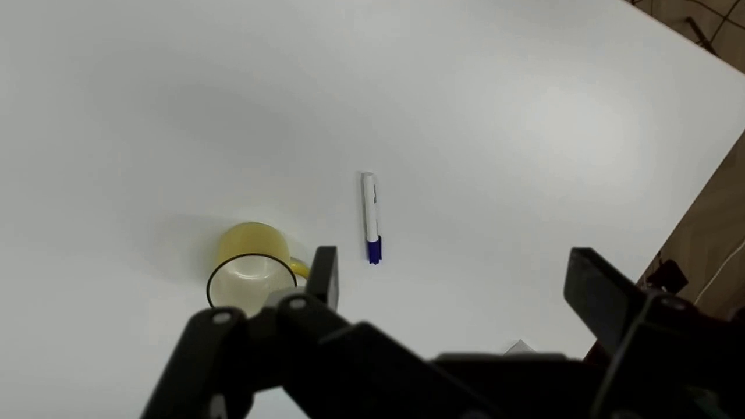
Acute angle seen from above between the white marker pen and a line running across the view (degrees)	88
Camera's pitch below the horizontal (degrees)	60
